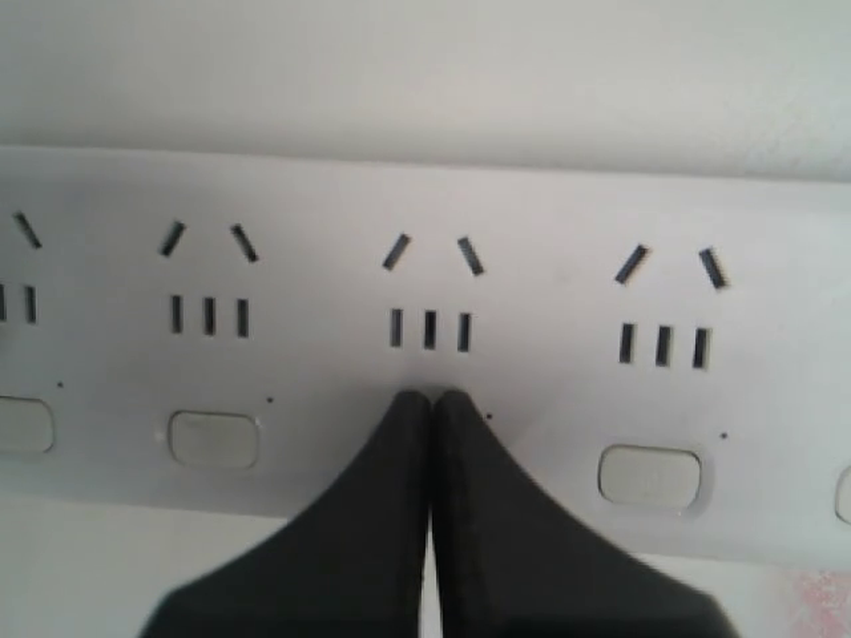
Operator: From fingertips to the power strip, what's the distance?
A: 3.0 inches
B: 1.9 inches
C: 1.2 inches
D: 4.6 inches
Robot: B
